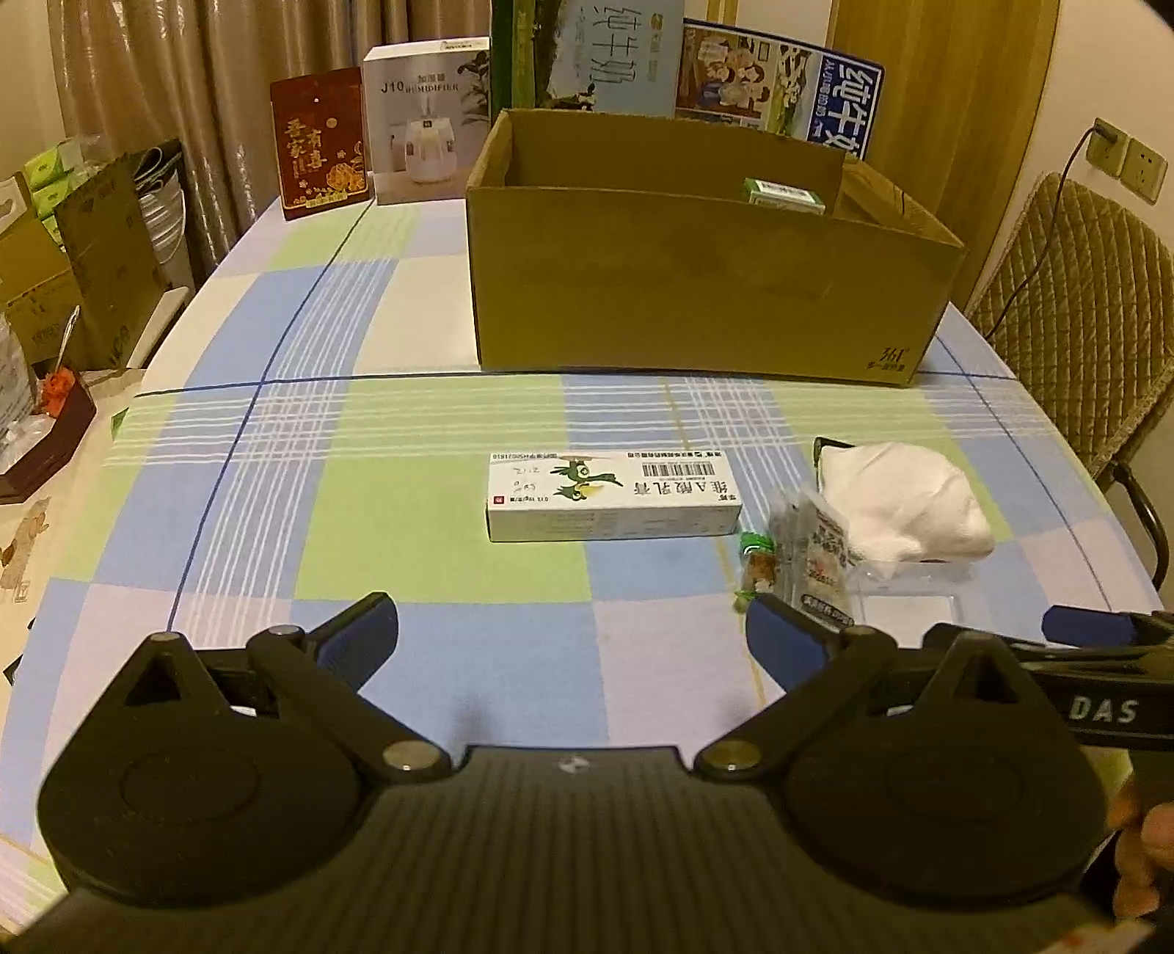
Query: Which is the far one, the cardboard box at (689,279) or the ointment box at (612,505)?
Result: The cardboard box.
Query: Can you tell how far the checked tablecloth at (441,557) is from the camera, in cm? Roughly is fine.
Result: 26 cm.
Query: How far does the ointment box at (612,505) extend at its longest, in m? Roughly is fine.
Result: 0.12 m.
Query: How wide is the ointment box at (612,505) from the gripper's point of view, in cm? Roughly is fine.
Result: 4 cm.
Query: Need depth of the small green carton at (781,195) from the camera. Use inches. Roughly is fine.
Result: 13 in.
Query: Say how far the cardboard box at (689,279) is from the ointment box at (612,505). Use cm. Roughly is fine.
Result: 15 cm.
